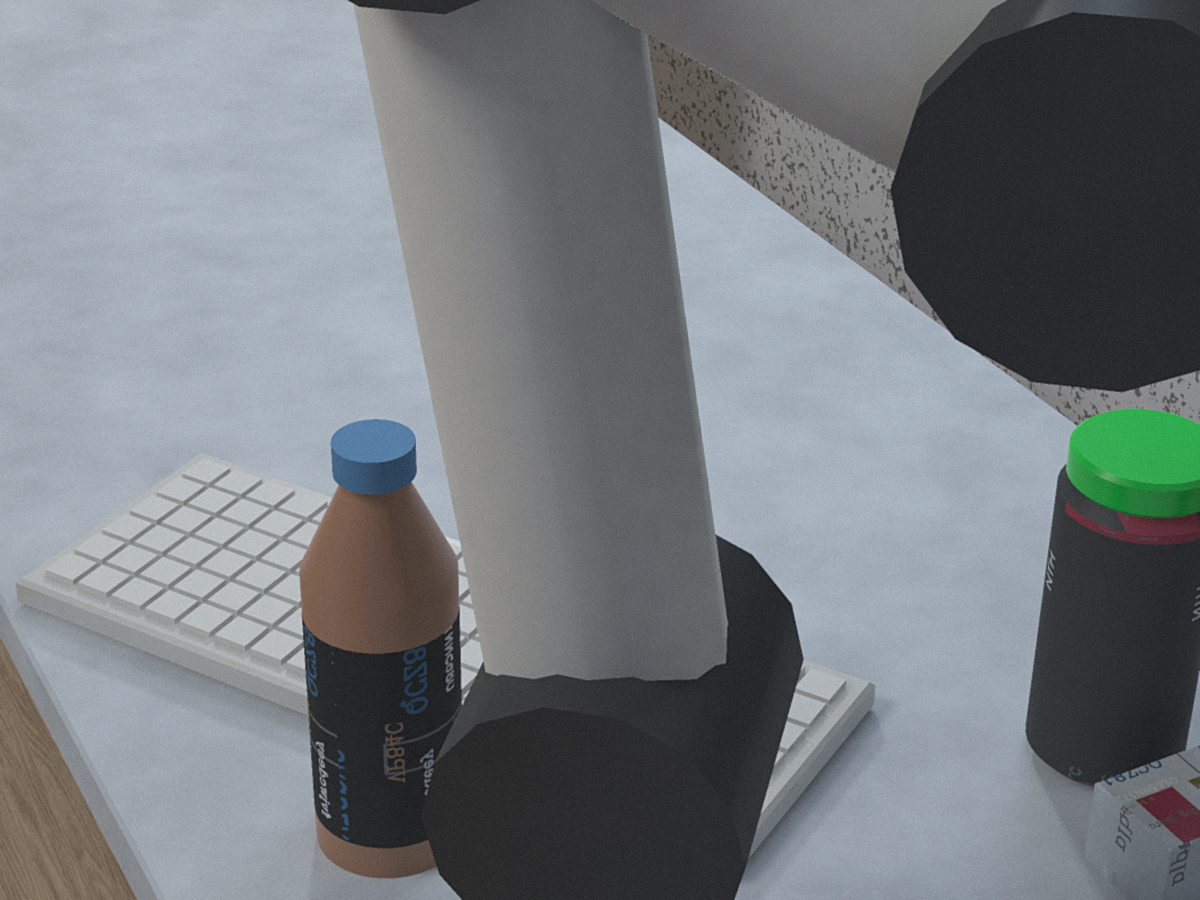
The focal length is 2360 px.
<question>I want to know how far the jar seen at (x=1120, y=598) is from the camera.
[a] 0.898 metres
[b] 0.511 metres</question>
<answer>a</answer>
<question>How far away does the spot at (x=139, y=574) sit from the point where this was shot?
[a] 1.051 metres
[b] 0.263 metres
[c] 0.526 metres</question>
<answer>a</answer>
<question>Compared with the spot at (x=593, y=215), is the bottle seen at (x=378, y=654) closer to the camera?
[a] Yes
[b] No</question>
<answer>b</answer>
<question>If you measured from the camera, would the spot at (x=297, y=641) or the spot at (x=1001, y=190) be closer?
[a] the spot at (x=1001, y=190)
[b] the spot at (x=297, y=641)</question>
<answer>a</answer>
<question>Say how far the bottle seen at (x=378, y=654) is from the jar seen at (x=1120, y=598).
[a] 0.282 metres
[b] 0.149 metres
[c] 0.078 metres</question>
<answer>a</answer>
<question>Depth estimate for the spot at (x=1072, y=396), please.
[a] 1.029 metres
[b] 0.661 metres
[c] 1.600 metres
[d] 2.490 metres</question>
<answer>c</answer>
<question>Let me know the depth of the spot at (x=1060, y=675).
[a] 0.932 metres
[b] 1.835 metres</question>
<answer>a</answer>
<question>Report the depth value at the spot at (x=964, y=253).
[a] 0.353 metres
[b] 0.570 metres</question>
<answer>b</answer>
